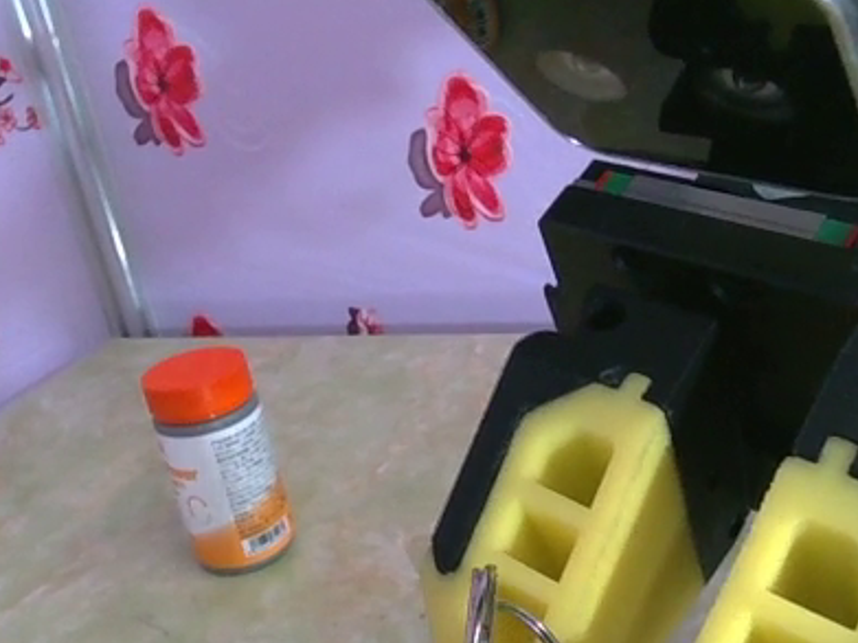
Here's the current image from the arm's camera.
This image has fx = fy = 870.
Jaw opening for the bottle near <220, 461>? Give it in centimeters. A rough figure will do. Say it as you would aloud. Five centimetres
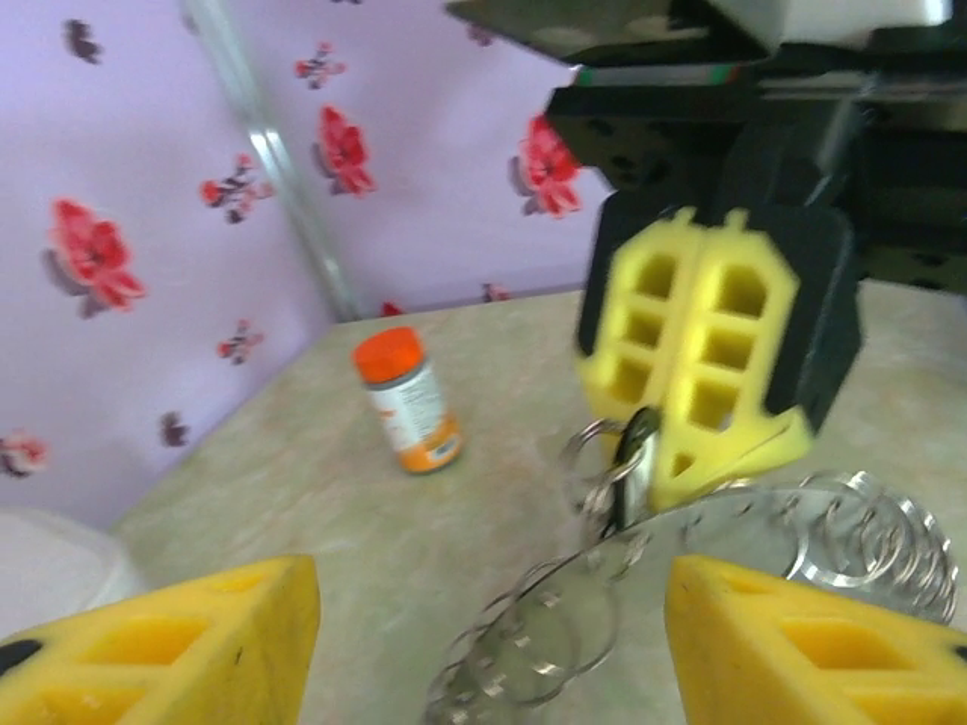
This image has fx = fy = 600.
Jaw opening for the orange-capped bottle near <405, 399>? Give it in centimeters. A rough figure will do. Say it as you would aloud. Five centimetres
